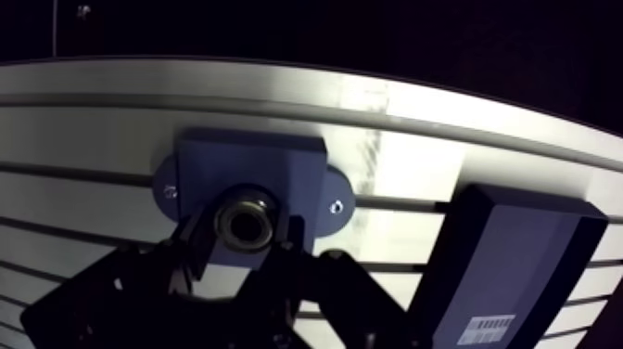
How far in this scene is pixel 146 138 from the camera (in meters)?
0.191

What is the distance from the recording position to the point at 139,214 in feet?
0.696

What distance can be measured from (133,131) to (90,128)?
0.101ft

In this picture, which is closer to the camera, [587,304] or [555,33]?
[587,304]

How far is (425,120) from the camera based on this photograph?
193mm

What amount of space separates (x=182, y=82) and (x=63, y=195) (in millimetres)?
122

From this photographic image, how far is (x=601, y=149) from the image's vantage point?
0.205 m

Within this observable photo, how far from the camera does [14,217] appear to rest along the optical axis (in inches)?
8.24

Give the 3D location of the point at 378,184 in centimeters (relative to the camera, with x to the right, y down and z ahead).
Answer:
(4.2, 0.0, 20.9)

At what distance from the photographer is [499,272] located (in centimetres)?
23.9

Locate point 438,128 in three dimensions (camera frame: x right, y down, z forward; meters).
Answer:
(0.078, -0.033, 0.201)

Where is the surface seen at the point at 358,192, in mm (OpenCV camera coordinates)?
(30, 5, 210)

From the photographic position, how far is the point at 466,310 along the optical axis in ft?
0.833

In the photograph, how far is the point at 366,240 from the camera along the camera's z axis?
0.225 m

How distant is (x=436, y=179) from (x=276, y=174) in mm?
99

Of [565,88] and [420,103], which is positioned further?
[565,88]

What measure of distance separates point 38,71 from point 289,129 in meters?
0.166

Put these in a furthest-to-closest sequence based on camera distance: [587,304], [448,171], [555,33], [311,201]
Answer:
[555,33]
[587,304]
[448,171]
[311,201]

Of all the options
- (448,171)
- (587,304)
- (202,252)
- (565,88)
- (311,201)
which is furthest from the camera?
(565,88)

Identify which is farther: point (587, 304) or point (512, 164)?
point (587, 304)

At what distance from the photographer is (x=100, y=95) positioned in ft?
0.603

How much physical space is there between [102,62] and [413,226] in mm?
216

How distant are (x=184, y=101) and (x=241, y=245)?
0.086 m
